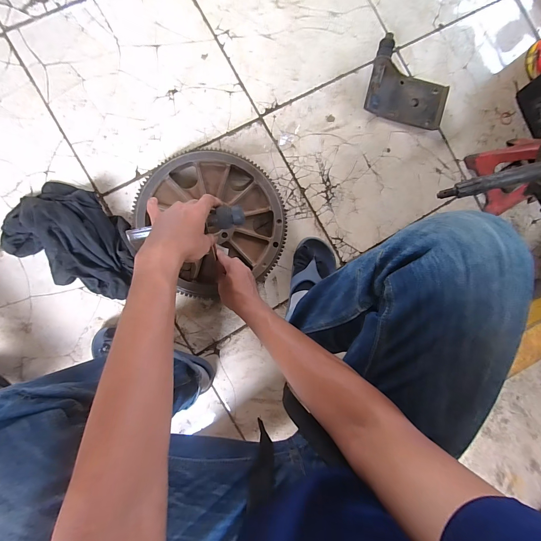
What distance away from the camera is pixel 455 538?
0.18m

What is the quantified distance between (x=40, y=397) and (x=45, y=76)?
2.274 ft

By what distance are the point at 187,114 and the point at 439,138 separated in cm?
62.3

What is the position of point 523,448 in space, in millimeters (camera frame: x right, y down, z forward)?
(647, 456, 729)

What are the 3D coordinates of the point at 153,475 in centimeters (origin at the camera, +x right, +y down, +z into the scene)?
(-8.8, 15.4, 21.4)

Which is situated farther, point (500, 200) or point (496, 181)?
point (500, 200)

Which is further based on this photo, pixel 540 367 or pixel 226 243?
pixel 540 367

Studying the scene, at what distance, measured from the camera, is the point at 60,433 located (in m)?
0.23

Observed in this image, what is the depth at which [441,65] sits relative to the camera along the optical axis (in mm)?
725

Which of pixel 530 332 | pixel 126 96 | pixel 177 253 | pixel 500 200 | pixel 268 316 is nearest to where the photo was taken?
pixel 177 253

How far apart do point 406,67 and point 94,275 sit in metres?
0.89

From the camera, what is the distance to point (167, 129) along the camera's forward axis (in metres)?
0.64

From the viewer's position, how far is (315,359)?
0.34 meters

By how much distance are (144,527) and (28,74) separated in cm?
83.6

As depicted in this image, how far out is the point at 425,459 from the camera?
0.23 meters

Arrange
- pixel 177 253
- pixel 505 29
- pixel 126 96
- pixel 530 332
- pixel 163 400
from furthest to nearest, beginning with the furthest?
pixel 505 29, pixel 126 96, pixel 530 332, pixel 177 253, pixel 163 400

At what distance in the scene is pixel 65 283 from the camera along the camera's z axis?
0.60 metres

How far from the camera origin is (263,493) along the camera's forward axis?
1.049ft

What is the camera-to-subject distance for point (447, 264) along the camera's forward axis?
242mm

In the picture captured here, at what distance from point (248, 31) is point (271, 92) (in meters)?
0.15

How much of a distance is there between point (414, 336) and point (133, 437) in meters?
0.26

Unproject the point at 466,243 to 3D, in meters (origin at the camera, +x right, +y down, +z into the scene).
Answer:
(0.162, -0.023, 0.236)

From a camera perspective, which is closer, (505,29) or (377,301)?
(377,301)
